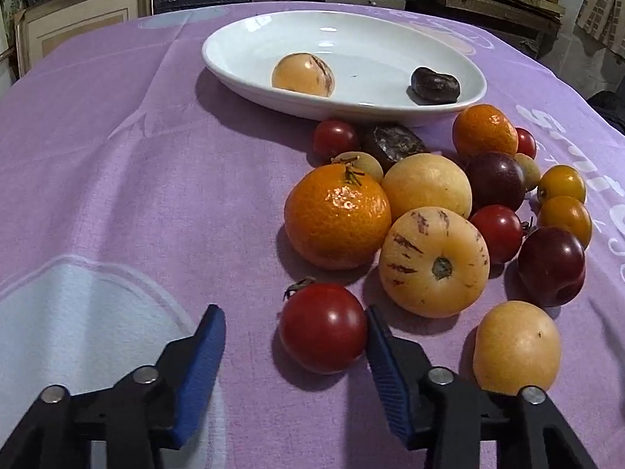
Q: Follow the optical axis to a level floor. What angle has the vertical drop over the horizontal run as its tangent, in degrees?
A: 50°.
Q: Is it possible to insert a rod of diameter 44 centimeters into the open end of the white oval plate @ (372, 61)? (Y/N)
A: N.
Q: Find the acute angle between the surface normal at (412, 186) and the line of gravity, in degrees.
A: 36°.
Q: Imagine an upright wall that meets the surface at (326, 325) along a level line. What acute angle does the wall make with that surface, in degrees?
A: 67°.
